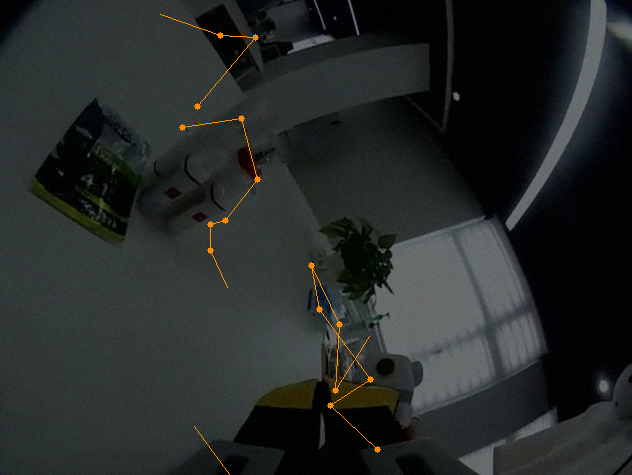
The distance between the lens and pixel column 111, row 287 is 162 millimeters.
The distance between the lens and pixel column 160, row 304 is 216 millimeters.
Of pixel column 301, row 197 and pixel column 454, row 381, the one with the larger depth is pixel column 454, row 381.
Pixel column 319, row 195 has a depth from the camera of 2998 millimeters.
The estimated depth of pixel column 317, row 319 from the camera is 789 millimeters.
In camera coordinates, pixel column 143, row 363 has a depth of 163 millimeters.
